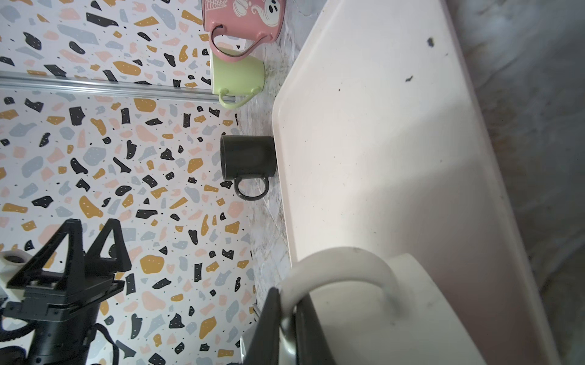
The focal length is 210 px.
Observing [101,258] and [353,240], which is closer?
[353,240]

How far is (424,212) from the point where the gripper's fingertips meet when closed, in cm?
10.3

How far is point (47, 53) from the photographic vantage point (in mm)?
546

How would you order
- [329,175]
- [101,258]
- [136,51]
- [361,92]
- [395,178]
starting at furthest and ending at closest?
[136,51], [101,258], [329,175], [361,92], [395,178]

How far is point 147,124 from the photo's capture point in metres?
0.71

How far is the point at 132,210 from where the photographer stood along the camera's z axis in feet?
2.14

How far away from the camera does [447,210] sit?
0.12 metres

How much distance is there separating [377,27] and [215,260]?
72.6cm

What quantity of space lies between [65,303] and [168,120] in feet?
2.08

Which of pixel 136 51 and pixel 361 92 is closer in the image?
pixel 361 92

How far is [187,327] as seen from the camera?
637mm

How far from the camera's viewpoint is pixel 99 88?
660 mm

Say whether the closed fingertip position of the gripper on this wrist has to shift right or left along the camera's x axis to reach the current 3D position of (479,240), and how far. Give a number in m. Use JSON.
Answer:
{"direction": "right", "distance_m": 0.101}

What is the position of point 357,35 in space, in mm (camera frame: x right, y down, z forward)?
(61, -118, 178)

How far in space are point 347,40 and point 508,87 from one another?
13.2 cm

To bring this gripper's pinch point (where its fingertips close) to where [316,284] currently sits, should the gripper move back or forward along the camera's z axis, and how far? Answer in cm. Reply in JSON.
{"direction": "back", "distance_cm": 1.8}

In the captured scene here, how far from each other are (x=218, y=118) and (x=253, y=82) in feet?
1.41

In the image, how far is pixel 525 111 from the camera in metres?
0.09

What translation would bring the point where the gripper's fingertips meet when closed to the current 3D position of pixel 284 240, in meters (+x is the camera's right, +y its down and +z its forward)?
(-0.006, 0.055, 0.294)

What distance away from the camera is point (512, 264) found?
0.10 metres

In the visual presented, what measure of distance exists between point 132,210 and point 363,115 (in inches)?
29.39

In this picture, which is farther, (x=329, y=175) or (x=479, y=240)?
(x=329, y=175)

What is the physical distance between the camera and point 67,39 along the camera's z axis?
1.716 feet

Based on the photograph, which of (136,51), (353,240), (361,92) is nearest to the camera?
(361,92)

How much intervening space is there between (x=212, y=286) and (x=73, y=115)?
26.45 inches

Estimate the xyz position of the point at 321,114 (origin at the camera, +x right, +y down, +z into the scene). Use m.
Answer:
(0.039, -0.072, 0.239)

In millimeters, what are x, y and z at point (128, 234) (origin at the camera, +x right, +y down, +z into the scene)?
(-494, 157, 636)
